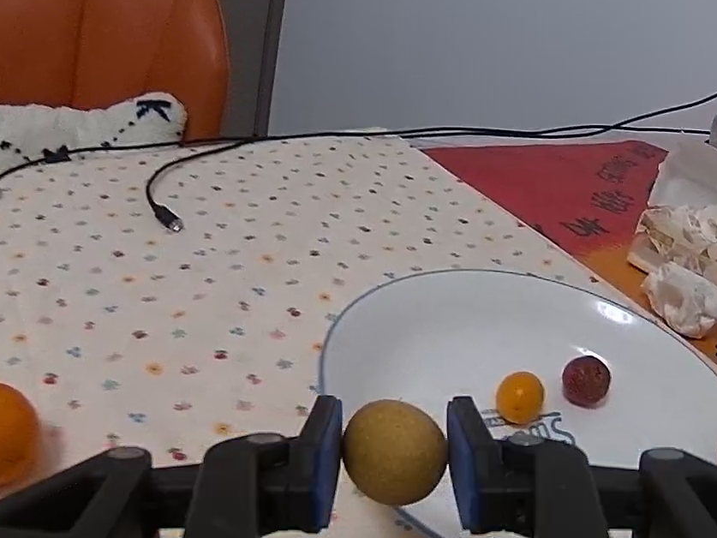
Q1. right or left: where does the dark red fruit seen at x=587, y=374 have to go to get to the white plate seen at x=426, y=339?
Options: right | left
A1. left

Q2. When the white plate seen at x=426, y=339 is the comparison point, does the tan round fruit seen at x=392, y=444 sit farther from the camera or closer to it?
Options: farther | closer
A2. closer

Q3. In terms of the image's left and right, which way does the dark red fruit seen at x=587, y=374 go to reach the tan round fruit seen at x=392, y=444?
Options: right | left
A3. left

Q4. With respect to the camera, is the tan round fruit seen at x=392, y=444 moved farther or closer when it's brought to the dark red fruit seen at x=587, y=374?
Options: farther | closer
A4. farther

